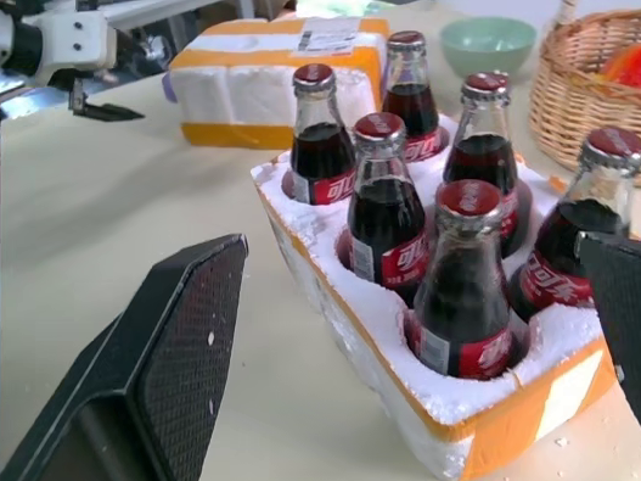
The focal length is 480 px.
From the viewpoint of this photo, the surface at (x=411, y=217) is twenty-seven centimetres away.
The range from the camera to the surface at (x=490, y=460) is twenty-six centimetres.
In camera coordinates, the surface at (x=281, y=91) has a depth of fifty-two centimetres.
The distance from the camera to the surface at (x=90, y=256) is forty-seven centimetres.
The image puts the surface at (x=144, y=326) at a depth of seven centimetres.
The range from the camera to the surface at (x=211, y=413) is eight centimetres.
